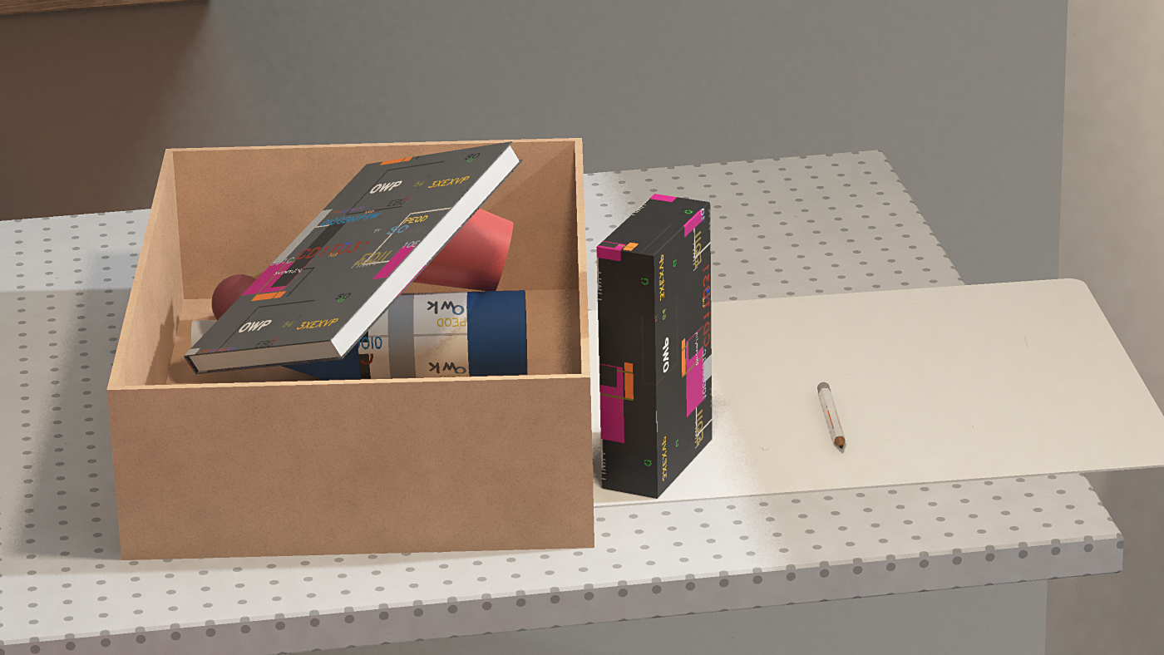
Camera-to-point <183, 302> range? Roughly 8.7 ft
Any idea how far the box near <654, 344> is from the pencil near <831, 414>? Roughly 0.6 ft
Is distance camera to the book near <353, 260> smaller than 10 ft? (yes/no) Yes
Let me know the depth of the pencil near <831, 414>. Roughly 8.0 ft
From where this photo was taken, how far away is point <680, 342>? Roughly 7.7 ft
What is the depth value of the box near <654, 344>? Roughly 7.5 ft
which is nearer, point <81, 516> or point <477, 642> Point <81, 516>
